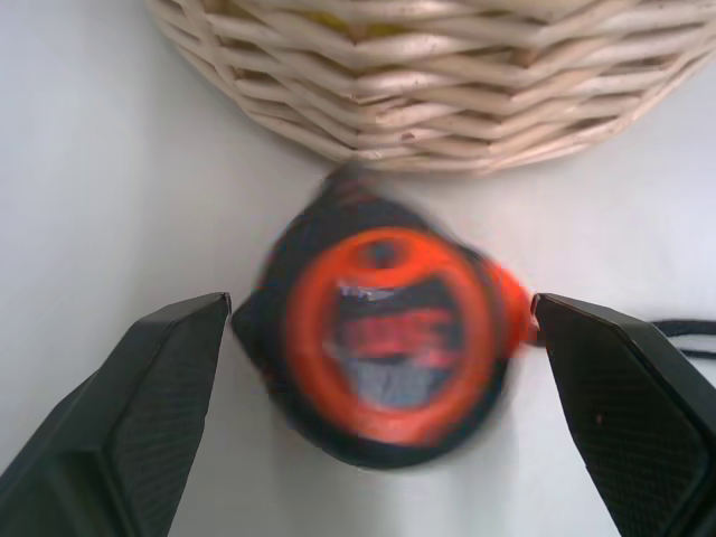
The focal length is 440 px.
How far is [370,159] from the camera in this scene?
114mm

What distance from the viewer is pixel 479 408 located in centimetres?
8.1

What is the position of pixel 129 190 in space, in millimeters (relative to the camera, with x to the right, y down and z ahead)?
(-69, -24, 136)

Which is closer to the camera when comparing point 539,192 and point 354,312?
point 354,312

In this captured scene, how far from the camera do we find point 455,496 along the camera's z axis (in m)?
0.11

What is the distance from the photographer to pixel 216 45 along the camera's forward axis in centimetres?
9.6

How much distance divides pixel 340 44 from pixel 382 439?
70 mm

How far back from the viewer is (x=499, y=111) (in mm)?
92

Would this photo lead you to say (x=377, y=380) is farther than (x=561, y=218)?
No

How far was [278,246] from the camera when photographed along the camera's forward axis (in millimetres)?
97

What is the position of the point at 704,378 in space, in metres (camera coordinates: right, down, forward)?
(0.051, 0.016, 0.062)

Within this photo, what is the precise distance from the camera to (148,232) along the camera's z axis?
0.13m

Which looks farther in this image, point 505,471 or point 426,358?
point 505,471

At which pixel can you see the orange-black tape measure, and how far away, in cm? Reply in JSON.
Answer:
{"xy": [386, 337], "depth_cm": 7.7}

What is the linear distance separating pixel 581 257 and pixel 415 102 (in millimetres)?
71

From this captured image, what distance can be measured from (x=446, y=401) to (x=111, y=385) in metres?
0.05

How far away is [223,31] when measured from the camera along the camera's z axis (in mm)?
90

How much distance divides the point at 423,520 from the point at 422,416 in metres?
0.05
